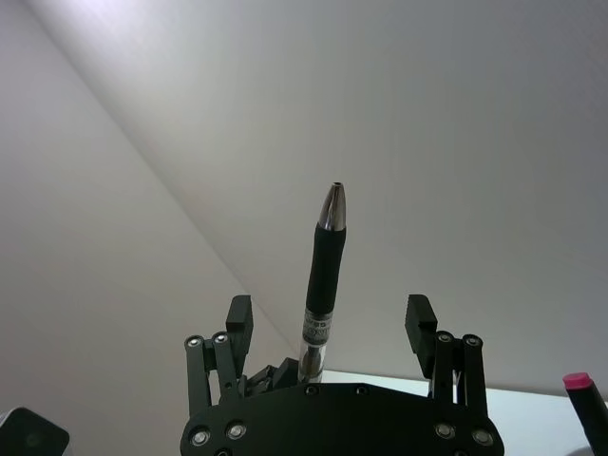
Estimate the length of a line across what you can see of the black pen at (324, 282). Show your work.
Real size ≈ 1.2 cm
Edge pixels: (308, 280), (337, 284)
Apparent size = √((337 − 308)² + (284 − 280)²) = 29 px
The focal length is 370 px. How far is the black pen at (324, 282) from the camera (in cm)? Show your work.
Depth = focal length × real size ÷ apparent size = 370 × 1.2 ÷ 29 = 15.3 cm
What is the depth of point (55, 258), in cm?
78.4
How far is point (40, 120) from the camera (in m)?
0.834
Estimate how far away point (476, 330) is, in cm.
43.9
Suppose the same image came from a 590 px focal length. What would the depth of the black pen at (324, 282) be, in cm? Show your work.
Depth = focal length × real size ÷ apparent size = 590 × 1.2 ÷ 29 = 24.4 cm
